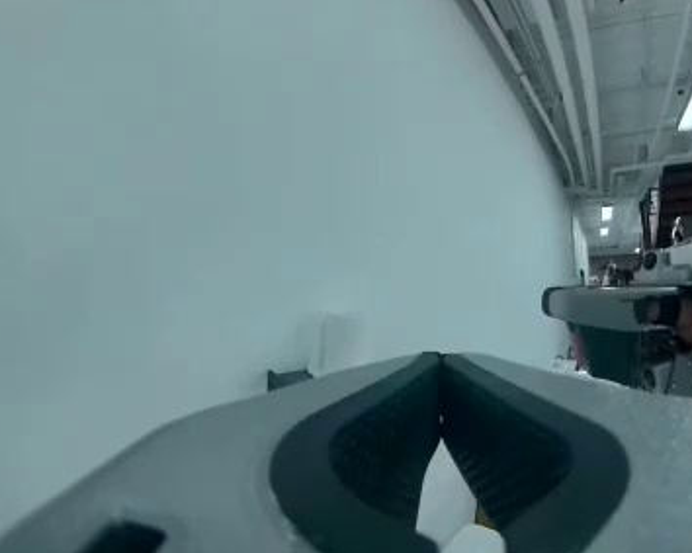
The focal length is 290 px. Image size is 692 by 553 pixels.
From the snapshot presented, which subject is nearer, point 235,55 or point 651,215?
point 235,55

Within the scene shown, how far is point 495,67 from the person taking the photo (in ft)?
3.901

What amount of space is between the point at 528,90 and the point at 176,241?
194.9 cm

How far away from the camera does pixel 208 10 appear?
1.137 feet

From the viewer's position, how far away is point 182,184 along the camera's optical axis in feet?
1.264

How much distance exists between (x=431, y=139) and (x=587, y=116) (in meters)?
1.987

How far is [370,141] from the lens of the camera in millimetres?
616

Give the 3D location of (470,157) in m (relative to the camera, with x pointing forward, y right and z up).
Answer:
(0.971, 0.452, 0.445)

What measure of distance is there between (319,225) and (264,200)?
114 mm

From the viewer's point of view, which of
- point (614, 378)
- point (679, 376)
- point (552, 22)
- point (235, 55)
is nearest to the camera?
point (679, 376)

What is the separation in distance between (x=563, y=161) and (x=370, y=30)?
2703mm

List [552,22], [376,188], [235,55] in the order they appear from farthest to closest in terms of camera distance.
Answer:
[552,22]
[376,188]
[235,55]

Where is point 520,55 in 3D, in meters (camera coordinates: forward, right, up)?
(1.216, 0.975, 1.310)

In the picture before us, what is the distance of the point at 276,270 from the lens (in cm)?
49.4

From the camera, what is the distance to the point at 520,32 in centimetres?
102.3

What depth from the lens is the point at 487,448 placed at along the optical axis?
0.081m

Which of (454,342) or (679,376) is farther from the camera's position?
(454,342)

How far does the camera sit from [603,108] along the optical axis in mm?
1680

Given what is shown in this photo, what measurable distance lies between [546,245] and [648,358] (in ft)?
7.314

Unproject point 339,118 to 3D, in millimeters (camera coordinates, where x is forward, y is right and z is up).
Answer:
(550, -27, 314)

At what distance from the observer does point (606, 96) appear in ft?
4.997

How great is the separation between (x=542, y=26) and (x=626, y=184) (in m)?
3.450
